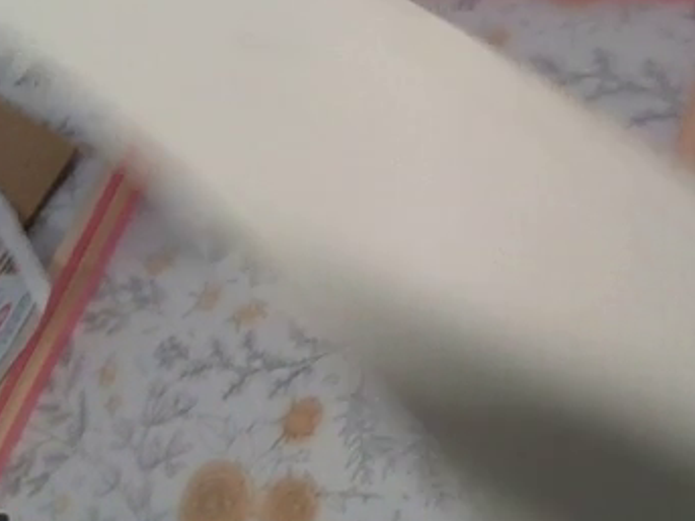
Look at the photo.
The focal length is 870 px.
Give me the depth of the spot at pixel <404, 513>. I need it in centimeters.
35.2 centimeters.
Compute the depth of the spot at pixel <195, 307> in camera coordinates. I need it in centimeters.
45.6 centimeters.
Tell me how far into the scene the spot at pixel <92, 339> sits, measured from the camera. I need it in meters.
0.487 meters.
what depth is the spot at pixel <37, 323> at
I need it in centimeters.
48.2 centimeters.
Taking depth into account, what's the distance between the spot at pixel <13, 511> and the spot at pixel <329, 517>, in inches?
7.5 inches.
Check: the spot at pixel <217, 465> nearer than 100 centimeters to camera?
Yes.
